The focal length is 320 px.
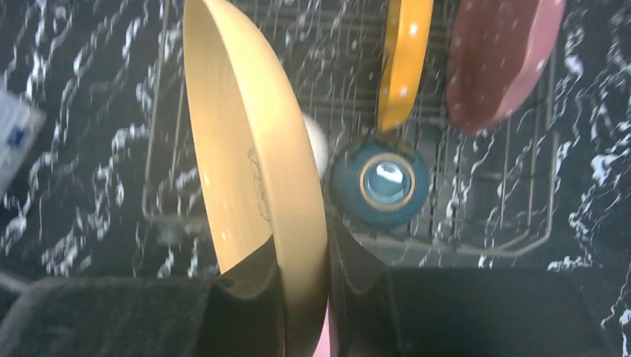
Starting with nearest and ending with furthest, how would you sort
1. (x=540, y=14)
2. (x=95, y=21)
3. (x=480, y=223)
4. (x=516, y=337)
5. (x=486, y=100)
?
1. (x=516, y=337)
2. (x=540, y=14)
3. (x=486, y=100)
4. (x=480, y=223)
5. (x=95, y=21)

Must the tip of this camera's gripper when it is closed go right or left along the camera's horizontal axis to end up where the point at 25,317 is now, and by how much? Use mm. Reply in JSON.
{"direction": "left", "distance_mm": 26}

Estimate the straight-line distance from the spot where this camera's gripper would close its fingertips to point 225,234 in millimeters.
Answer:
120

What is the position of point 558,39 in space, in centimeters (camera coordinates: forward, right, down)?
(42.3, 32.2, -18.9)

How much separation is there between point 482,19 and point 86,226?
0.574 m

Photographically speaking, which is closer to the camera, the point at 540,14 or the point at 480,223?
the point at 540,14

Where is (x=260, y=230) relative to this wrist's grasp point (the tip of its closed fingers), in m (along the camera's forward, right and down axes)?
(0.060, -0.034, 0.012)

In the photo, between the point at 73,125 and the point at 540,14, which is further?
the point at 73,125

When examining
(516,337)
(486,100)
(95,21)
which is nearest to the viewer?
(516,337)

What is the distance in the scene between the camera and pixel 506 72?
0.279 m

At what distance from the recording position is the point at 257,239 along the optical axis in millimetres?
213

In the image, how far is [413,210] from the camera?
1.168 feet

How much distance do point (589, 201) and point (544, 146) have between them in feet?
0.299

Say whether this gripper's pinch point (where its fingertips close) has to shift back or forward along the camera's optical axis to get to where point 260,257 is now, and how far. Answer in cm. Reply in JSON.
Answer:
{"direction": "back", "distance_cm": 5.5}

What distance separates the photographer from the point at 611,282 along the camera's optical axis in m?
0.412

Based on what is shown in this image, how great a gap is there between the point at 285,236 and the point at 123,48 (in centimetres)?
48.6

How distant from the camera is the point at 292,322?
0.097m

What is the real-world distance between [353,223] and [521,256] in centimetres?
22.4

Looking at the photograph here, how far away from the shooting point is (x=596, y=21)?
1.385 feet

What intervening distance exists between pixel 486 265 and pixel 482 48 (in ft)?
0.880

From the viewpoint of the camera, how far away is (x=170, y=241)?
438 mm

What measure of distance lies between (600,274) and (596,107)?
0.713ft

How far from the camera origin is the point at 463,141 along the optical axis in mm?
424

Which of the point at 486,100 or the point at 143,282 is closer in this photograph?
the point at 143,282

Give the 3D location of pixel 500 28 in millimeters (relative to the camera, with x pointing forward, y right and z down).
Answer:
(317, 183, -152)

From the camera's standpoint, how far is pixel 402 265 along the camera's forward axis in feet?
1.387

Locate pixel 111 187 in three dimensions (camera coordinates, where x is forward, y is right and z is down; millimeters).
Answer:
(444, -283, 7)
